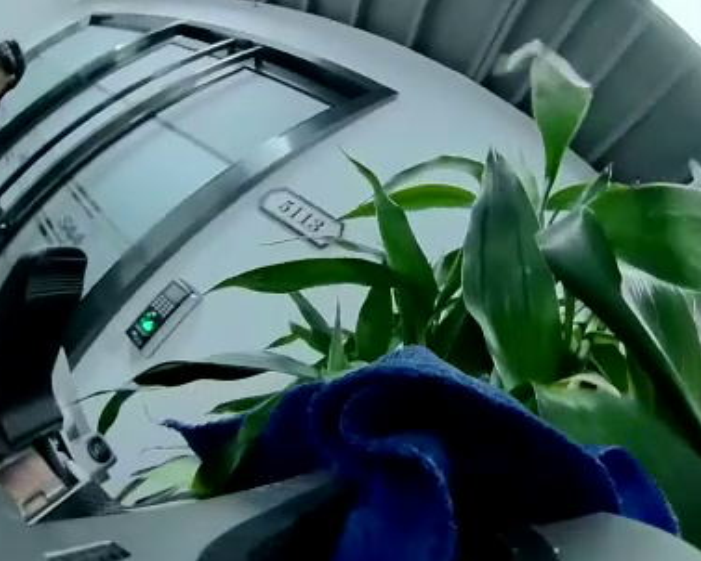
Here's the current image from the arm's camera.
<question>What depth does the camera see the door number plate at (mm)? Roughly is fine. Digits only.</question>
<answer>817</answer>
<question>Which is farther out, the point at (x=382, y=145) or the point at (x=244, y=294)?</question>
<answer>point at (x=382, y=145)</answer>
